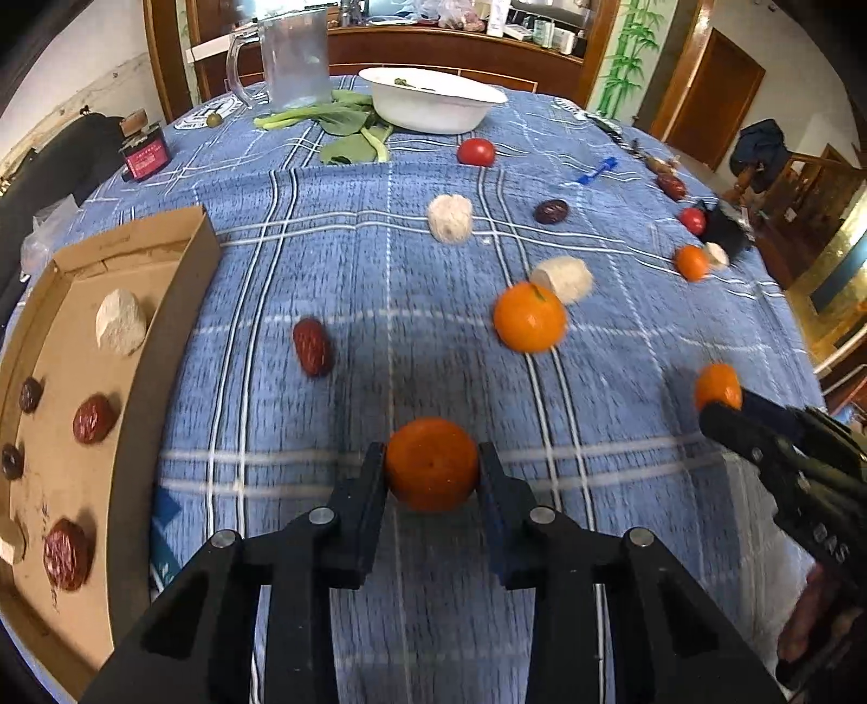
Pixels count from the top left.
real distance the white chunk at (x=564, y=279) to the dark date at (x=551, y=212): 8.3cm
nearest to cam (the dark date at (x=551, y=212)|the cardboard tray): the cardboard tray
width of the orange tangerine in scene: 3.1cm
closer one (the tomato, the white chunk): the white chunk
